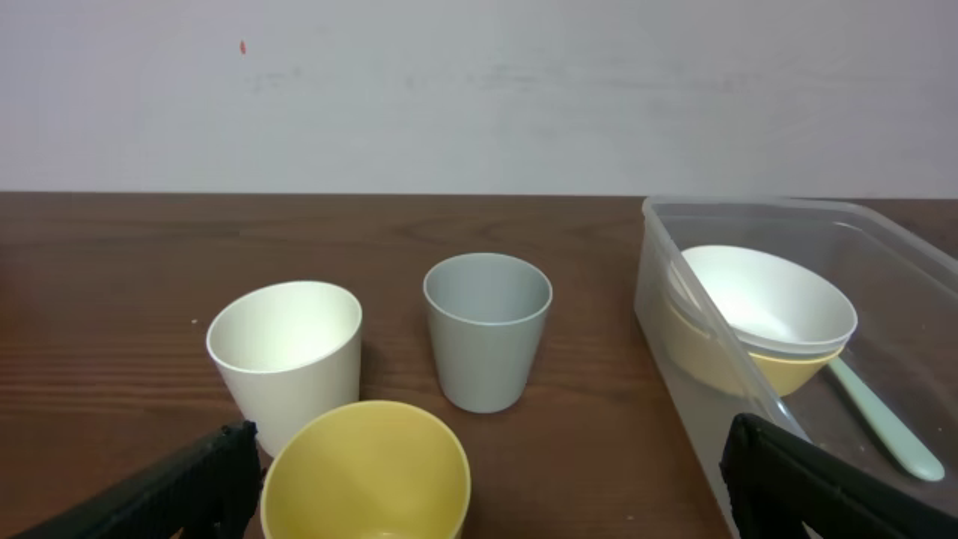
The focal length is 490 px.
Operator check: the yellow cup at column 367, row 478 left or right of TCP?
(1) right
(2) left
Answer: (2) left
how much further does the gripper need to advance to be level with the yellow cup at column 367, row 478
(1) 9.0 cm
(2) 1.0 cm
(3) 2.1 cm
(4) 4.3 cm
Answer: (1) 9.0 cm
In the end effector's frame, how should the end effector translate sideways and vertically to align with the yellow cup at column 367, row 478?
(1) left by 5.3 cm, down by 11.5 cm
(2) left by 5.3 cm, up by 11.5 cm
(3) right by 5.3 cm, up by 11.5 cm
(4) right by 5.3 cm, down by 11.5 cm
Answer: (1) left by 5.3 cm, down by 11.5 cm
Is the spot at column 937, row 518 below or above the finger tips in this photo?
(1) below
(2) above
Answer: (1) below
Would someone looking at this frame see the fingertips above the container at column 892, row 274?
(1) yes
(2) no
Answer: (2) no
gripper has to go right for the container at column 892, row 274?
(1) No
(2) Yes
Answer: (2) Yes
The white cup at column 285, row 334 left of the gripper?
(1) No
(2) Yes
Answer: (2) Yes
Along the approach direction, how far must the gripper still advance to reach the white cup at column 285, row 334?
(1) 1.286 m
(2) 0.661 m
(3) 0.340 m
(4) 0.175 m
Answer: (4) 0.175 m
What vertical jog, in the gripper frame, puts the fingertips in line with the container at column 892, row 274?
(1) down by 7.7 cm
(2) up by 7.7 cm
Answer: (1) down by 7.7 cm
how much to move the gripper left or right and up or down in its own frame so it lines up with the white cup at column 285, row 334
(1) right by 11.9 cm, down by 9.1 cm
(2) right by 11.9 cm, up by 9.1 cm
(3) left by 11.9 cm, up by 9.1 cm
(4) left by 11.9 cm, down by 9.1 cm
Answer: (4) left by 11.9 cm, down by 9.1 cm
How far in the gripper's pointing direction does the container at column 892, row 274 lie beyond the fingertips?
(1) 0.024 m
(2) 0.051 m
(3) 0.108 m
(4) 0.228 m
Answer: (4) 0.228 m
